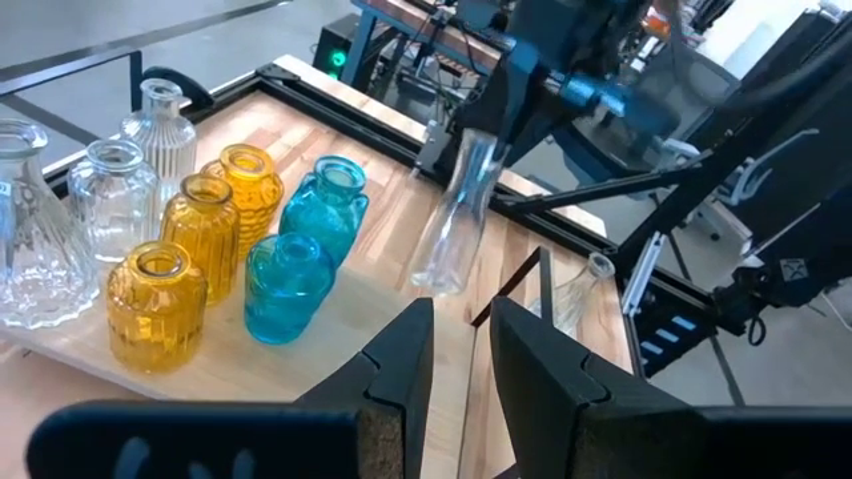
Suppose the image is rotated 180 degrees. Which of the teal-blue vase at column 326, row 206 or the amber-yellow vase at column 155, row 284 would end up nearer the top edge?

the amber-yellow vase

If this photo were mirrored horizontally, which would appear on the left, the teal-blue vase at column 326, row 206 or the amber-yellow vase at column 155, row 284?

the teal-blue vase

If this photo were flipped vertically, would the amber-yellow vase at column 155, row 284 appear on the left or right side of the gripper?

left

